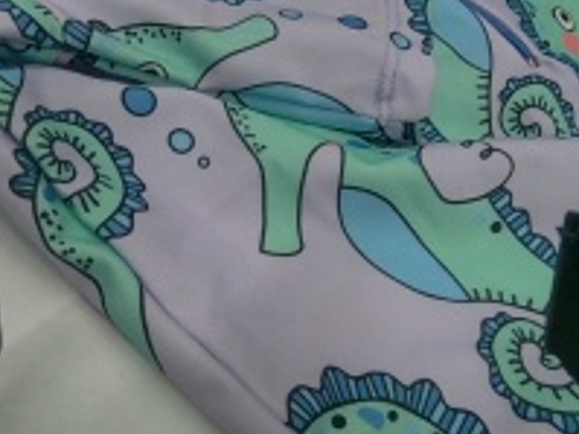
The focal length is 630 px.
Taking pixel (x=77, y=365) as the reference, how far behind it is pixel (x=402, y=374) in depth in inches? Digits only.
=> 0.8
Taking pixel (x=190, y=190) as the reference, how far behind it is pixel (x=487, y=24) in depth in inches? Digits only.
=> 2.2
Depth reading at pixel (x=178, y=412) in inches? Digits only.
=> 4.5
